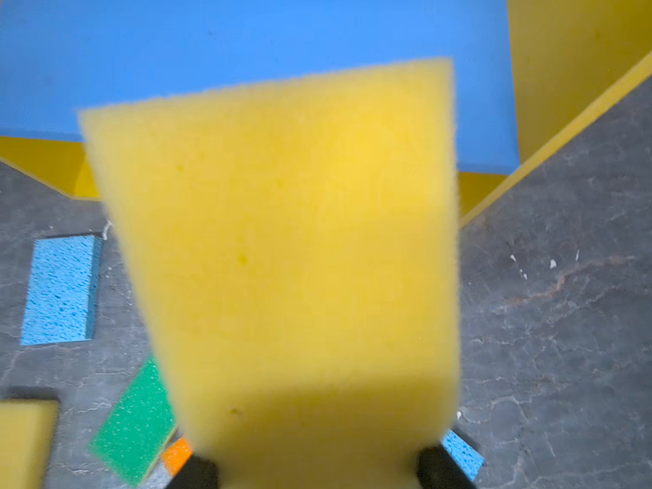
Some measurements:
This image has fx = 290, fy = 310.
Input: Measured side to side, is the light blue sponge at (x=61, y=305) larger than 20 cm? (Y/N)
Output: N
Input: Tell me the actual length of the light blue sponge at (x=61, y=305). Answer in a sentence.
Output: Along its longest axis, the light blue sponge at (x=61, y=305) measures 12.1 cm.
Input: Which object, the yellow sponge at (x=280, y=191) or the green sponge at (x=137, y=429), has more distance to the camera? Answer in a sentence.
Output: Between the yellow sponge at (x=280, y=191) and the green sponge at (x=137, y=429), the greater distance from the camera belongs to the green sponge.
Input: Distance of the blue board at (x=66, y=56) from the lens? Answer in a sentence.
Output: The estimated depth of the blue board at (x=66, y=56) from the camera is 26.5 cm.
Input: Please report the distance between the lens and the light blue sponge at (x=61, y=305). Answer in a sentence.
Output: The camera's distance to the light blue sponge at (x=61, y=305) comes out to 34.5 cm.
